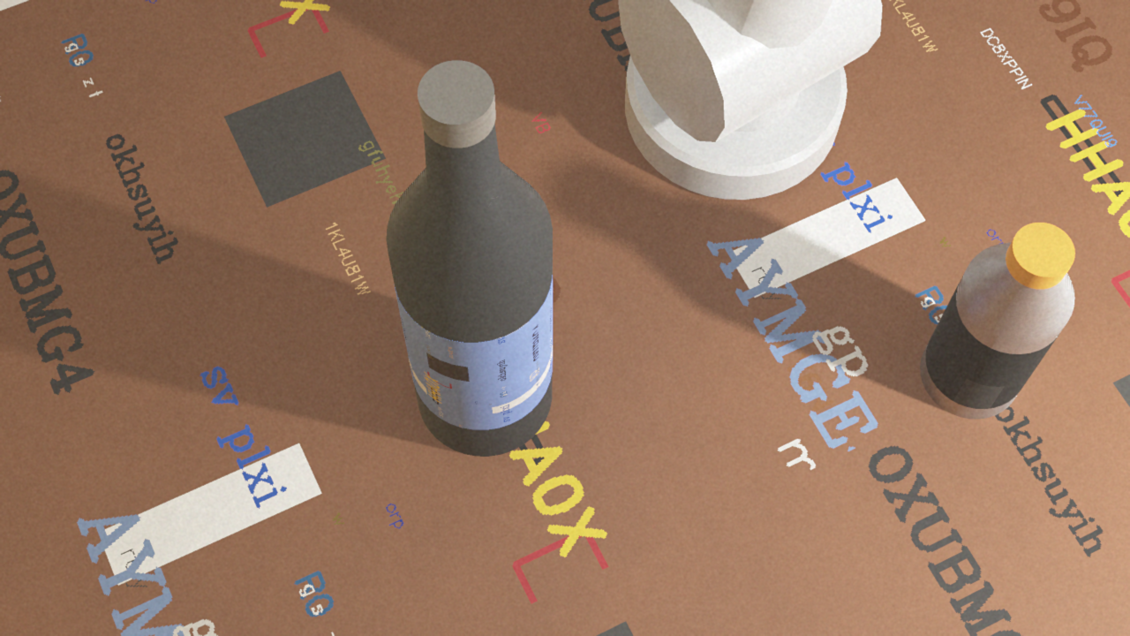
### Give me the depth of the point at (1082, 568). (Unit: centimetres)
about 84.3 centimetres

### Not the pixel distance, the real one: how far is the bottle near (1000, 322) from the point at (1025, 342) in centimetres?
about 1.7 centimetres

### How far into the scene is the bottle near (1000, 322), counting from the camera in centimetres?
about 78.4 centimetres

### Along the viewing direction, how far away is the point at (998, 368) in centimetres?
about 81.8 centimetres

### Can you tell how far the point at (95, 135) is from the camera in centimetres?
about 95.6 centimetres

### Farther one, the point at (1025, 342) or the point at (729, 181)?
the point at (729, 181)

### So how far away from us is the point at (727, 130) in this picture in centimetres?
about 86.5 centimetres

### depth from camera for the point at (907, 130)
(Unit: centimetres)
about 96.3 centimetres

